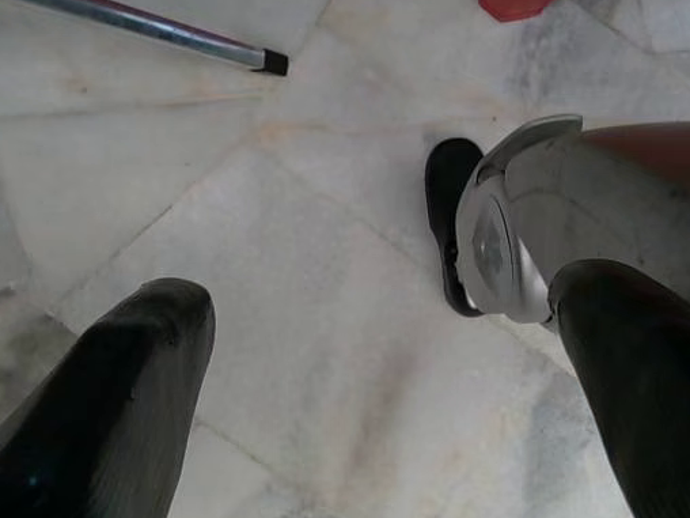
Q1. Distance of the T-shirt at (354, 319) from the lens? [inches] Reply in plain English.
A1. I can't spot any T-shirt.

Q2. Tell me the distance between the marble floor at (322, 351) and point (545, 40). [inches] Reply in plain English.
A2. Somewhere around 16.2 inches.

